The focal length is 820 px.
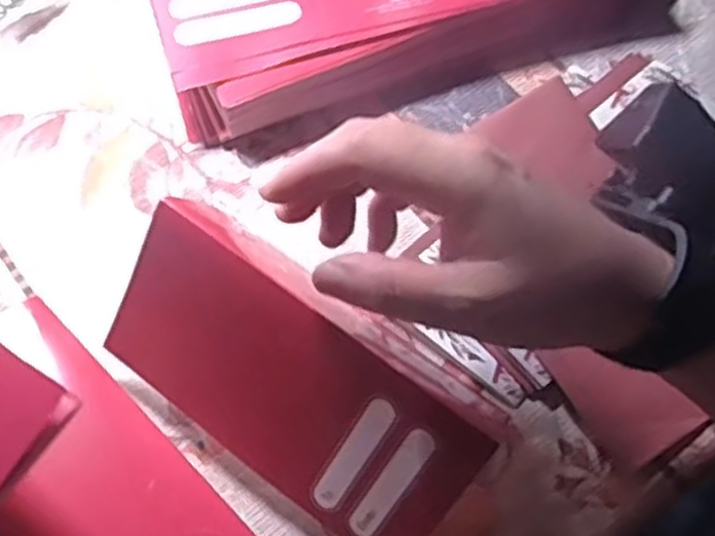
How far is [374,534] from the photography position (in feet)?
1.145

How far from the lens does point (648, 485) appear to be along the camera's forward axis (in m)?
0.387

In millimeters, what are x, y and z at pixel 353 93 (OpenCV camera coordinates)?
(-4, -96, 464)

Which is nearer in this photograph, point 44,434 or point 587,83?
point 44,434

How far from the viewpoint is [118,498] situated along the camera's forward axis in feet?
1.157

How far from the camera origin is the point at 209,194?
0.445 meters

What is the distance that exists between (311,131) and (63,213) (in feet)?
0.478

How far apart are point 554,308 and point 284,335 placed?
11.5 cm

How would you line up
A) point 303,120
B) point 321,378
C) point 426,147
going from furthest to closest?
point 303,120
point 321,378
point 426,147

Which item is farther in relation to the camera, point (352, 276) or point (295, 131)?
point (295, 131)

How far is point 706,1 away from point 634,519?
1.002ft

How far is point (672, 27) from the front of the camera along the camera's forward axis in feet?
1.659

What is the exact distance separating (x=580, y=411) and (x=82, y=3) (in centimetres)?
37.5

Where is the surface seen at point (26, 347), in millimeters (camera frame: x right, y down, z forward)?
(-172, 41, 404)

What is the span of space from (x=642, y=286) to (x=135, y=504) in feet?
0.751

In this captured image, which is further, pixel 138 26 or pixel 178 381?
pixel 138 26

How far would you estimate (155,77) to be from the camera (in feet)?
1.559

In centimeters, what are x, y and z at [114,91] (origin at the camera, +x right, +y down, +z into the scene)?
(-14.3, -10.2, 47.1)

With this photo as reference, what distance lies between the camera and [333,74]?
1.480 feet

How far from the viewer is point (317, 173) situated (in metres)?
0.287

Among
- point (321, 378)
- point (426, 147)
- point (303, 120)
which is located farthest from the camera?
point (303, 120)

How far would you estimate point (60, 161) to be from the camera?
0.450 m

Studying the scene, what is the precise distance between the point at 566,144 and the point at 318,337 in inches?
7.27
